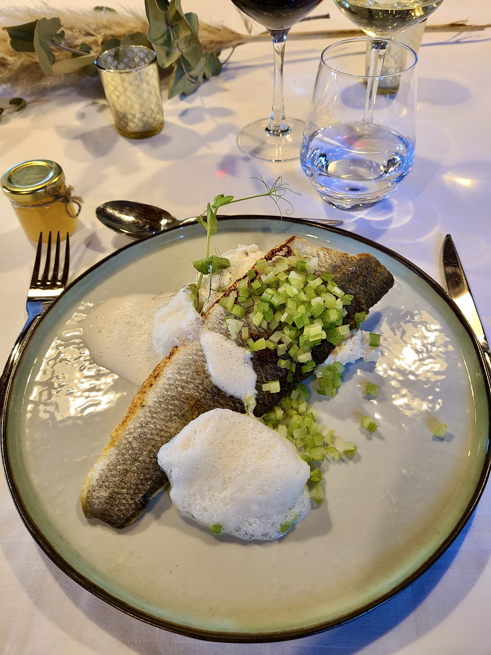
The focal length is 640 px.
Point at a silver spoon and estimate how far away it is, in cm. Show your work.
Position in the image: (145, 218)
Opposite edges: (95, 214), (341, 224)
Span in the image = √((341 − 95)² + (224 − 214)²) = 246 px
Physical span ≈ 16.5 cm
Distance from the camera = focal length × physical span ÷ span in the image = 640 × 16.5 ÷ 246 = 42.9 cm
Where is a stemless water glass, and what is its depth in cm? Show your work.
Position in the image: (355, 138)
Opposite edges: (349, 208), (368, 38)
Span in the image = √((368 − 349)² + (208 − 38)²) = 171 px
Physical span ≈ 11.4 cm
Distance from the camera = focal length × physical span ÷ span in the image = 640 × 11.4 ÷ 171 = 42.7 cm
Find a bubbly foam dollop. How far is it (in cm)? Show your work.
Position in the image: (236, 475)
Opposite edges: (166, 443), (308, 509)
Span in the image = √((308 − 166)² + (509 − 443)²) = 157 px
Physical span ≈ 7.4 cm
Distance from the camera = focal length × physical span ÷ span in the image = 640 × 7.4 ÷ 157 = 30.2 cm
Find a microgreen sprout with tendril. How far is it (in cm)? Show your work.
Position in the image: (212, 228)
Opposite edges: (192, 296), (279, 177)
Span in the image = √((279 − 192)² + (296 − 177)²) = 147 px
Physical span ≈ 8.5 cm
Distance from the camera = focal length × physical span ÷ span in the image = 640 × 8.5 ÷ 147 = 37.0 cm
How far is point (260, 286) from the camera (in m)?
0.345
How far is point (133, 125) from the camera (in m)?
0.514
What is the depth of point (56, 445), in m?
0.326
